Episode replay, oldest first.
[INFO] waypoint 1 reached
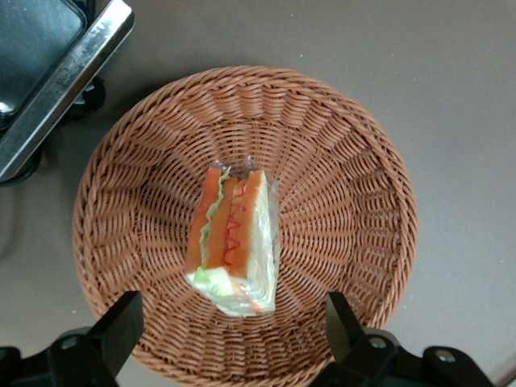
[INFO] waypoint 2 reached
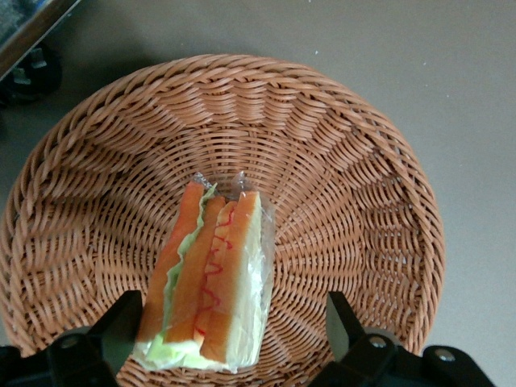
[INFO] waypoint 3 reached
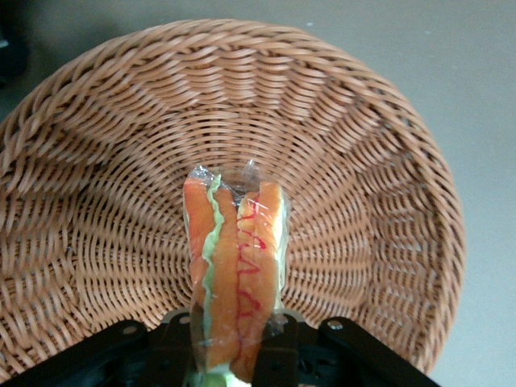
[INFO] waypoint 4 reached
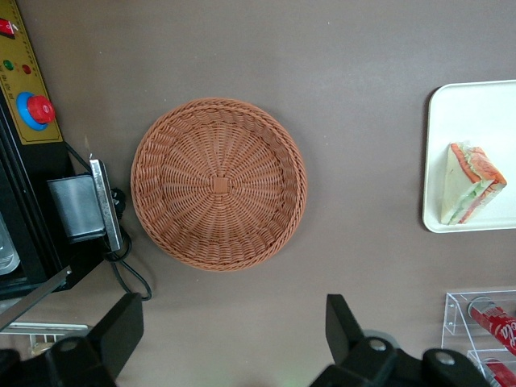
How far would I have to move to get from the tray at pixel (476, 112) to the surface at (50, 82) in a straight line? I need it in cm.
about 73.4 centimetres

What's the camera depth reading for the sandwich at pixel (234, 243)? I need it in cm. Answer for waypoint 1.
about 20.0 centimetres

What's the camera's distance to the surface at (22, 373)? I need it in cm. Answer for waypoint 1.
about 9.8 centimetres

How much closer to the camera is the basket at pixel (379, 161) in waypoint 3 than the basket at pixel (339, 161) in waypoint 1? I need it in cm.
9.7 centimetres

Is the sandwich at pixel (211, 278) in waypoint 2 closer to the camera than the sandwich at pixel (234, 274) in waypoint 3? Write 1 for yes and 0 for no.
0

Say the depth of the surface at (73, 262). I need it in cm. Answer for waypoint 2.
about 22.8 centimetres

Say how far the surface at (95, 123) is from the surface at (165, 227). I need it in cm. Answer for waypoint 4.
about 22.0 centimetres

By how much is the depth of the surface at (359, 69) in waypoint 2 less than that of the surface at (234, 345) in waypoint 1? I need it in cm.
7.3 centimetres

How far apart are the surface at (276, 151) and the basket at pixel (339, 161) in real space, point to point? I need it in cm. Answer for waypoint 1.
about 6.1 centimetres

